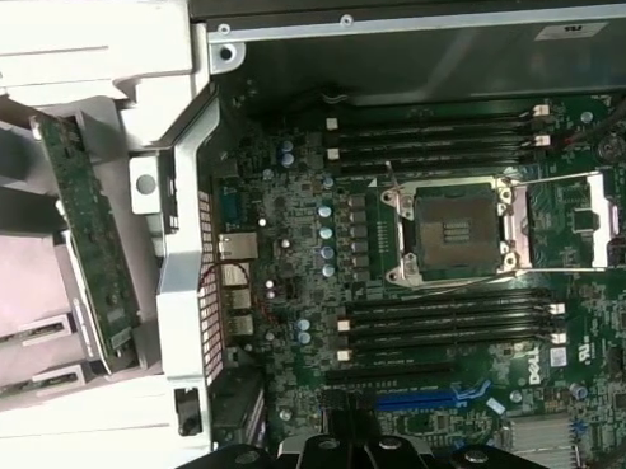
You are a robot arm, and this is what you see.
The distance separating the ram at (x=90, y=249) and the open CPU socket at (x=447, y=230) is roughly 234 mm.
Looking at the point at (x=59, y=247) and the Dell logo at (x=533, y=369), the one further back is the Dell logo at (x=533, y=369).
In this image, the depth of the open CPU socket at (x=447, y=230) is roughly 350 mm.
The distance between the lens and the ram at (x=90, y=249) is 306 mm.
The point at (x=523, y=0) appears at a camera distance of 206 mm.
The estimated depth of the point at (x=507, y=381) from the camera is 351 mm.
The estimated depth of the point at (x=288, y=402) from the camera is 353 mm.
